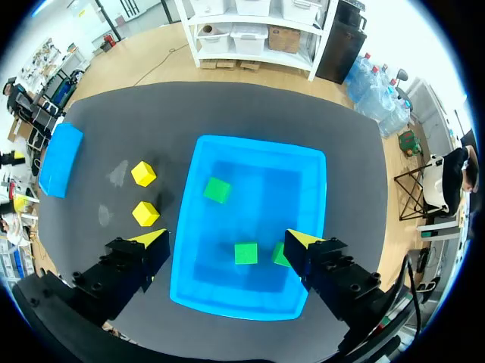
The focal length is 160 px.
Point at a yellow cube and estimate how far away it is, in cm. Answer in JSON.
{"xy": [144, 174], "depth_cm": 24.3}
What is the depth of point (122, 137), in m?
0.31
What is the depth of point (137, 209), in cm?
22.7
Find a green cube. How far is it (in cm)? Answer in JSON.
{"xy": [217, 189], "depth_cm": 22.1}
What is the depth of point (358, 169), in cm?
24.3
